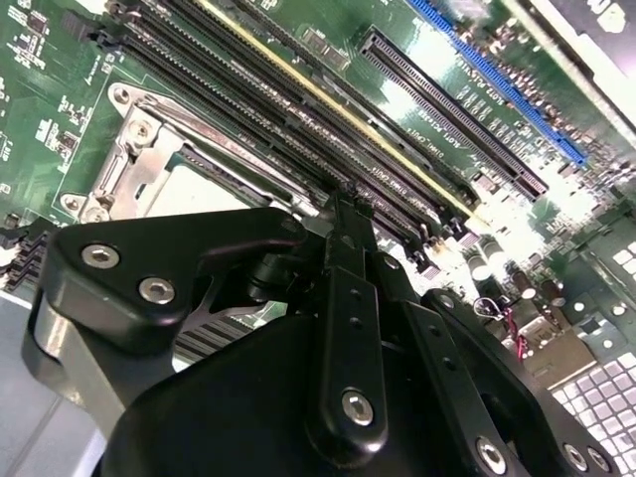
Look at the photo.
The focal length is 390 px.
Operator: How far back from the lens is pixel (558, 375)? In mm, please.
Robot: Estimated at 171 millimetres.
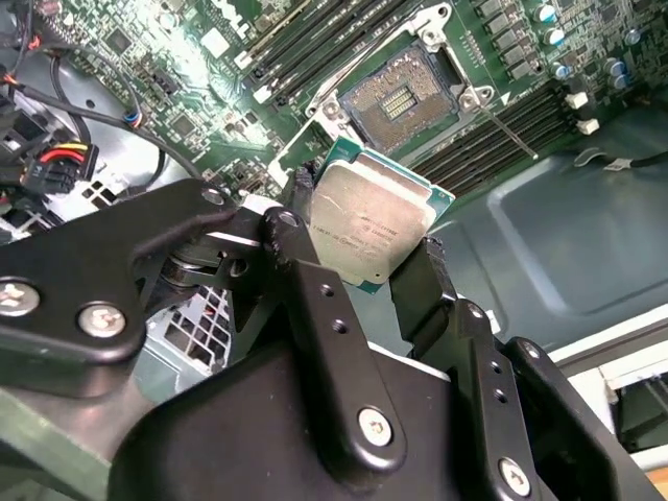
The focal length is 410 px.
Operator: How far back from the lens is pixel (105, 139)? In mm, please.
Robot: Estimated at 293 millimetres.
